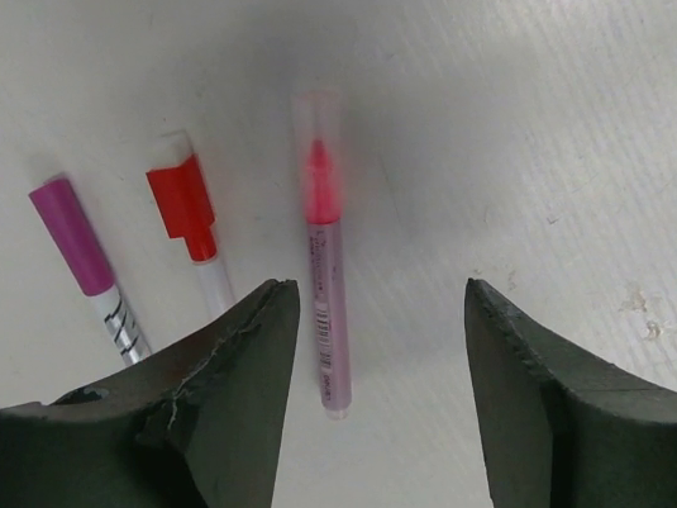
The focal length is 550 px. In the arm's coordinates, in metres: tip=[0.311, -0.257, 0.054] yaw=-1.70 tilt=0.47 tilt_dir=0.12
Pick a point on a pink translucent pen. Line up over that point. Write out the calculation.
Pink translucent pen: pixel (316, 105)
Where the gripper would land: (394, 229)
Error right in the picture ≈ -0.023 m
Error up in the picture ≈ 0.039 m
Picture right, in the arm's axes = (cos(yaw), sin(yaw)) = (cos(-1.70), sin(-1.70)) = (-0.129, -0.992)
Picture up, in the arm's axes = (-sin(yaw), cos(yaw)) = (0.992, -0.129)
Move = error right * picture right + error up * picture up = -0.023 * (-0.129, -0.992) + 0.039 * (0.992, -0.129) = (0.042, 0.018) m
Goal = tip + move = (0.311, -0.257) + (0.042, 0.018) = (0.353, -0.239) m
Length of the move = sqrt(0.042^2 + 0.018^2) = 0.046 m
Lined up to begin with (within 0.02 m)? 0.046 >= 0.02, so no
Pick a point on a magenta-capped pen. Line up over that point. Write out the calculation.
Magenta-capped pen: pixel (56, 202)
Where the gripper would land: (394, 229)
Error right in the picture ≈ -0.108 m
Error up in the picture ≈ 0.008 m
Picture right, in the arm's axes = (cos(yaw), sin(yaw)) = (cos(-1.70), sin(-1.70)) = (-0.129, -0.992)
Picture up, in the arm's axes = (-sin(yaw), cos(yaw)) = (0.992, -0.129)
Move = error right * picture right + error up * picture up = -0.108 * (-0.129, -0.992) + 0.008 * (0.992, -0.129) = (0.022, 0.106) m
Goal = tip + move = (0.311, -0.257) + (0.022, 0.106) = (0.333, -0.151) m
Length of the move = sqrt(0.022^2 + 0.106^2) = 0.108 m
Lined up to begin with (within 0.02 m)? 0.108 >= 0.02, so no
